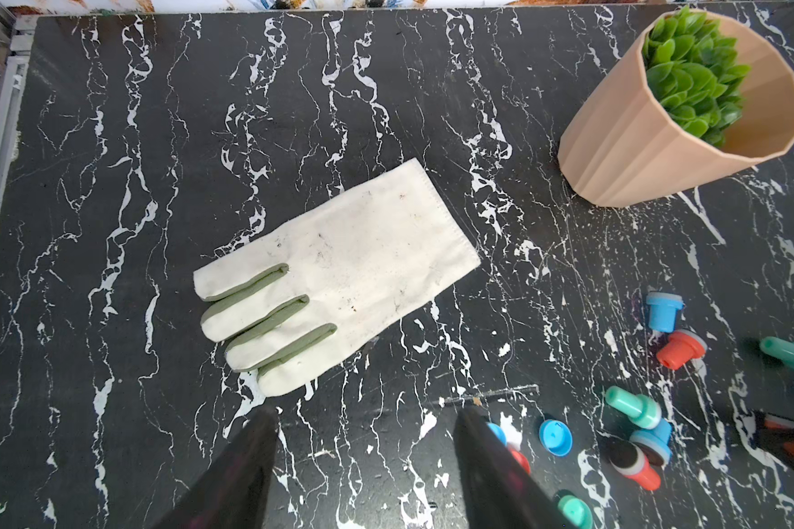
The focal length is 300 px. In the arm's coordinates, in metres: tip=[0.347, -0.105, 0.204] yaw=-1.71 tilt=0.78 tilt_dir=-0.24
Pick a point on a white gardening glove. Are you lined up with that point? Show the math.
White gardening glove: pixel (352, 264)
Where the gripper would land if it went straight down: (349, 379)
Error right in the image ≈ 0.000 m
Error up in the image ≈ 0.099 m
Image right, in the arm's axes = (cos(yaw), sin(yaw)) = (cos(-1.71), sin(-1.71)) = (-0.139, -0.990)
Image up, in the arm's axes = (-sin(yaw), cos(yaw)) = (0.990, -0.139)
Move = error right × image right + error up × image up = 0.000 × (-0.139, -0.990) + 0.099 × (0.990, -0.139) = (0.098, -0.014) m
Target = tip + move = (0.347, -0.105) + (0.098, -0.014) = (0.445, -0.119) m
Length of the move = √(0.098² + (-0.014)²) = 0.099 m
Lined up (within 0.02 m)? 0.099 ≥ 0.02, so no
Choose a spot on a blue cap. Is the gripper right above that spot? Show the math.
Blue cap: pixel (554, 434)
Where the gripper would land if it went straight down: (349, 379)
Error right in the image ≈ 0.186 m
Error up in the image ≈ -0.046 m
Image right, in the arm's axes = (cos(yaw), sin(yaw)) = (cos(-1.71), sin(-1.71)) = (-0.139, -0.990)
Image up, in the arm's axes = (-sin(yaw), cos(yaw)) = (0.990, -0.139)
Move = error right × image right + error up × image up = 0.186 × (-0.139, -0.990) + (-0.046) × (0.990, -0.139) = (-0.071, -0.178) m
Target = tip + move = (0.347, -0.105) + (-0.071, -0.178) = (0.276, -0.283) m
Length of the move = √((-0.071)² + (-0.178)²) = 0.192 m
Lined up (within 0.02 m)? 0.192 ≥ 0.02, so no
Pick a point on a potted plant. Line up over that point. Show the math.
Potted plant: pixel (645, 144)
Where the gripper would land if it went straight down: (349, 379)
Error right in the image ≈ 0.235 m
Error up in the image ≈ 0.172 m
Image right, in the arm's axes = (cos(yaw), sin(yaw)) = (cos(-1.71), sin(-1.71)) = (-0.139, -0.990)
Image up, in the arm's axes = (-sin(yaw), cos(yaw)) = (0.990, -0.139)
Move = error right × image right + error up × image up = 0.235 × (-0.139, -0.990) + 0.172 × (0.990, -0.139) = (0.138, -0.257) m
Target = tip + move = (0.347, -0.105) + (0.138, -0.257) = (0.485, -0.362) m
Length of the move = √(0.138² + (-0.257)²) = 0.292 m
Already lined up (within 0.02 m)? 0.292 ≥ 0.02, so no
